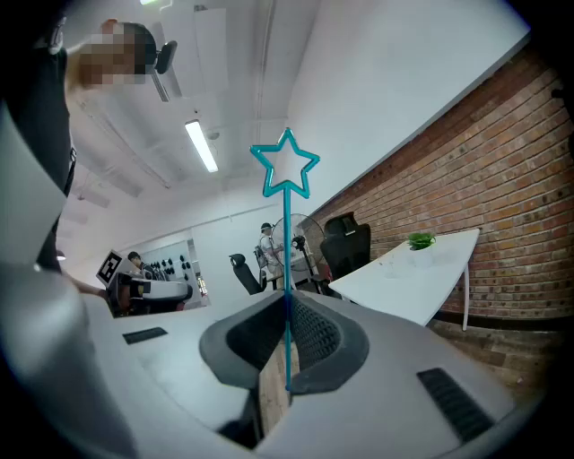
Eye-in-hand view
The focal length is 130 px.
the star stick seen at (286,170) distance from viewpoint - 286 centimetres
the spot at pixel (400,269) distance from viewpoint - 56 centimetres
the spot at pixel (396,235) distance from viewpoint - 103 centimetres
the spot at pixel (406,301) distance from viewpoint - 33 centimetres
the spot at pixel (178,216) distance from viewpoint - 289 centimetres
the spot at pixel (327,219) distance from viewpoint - 210 centimetres
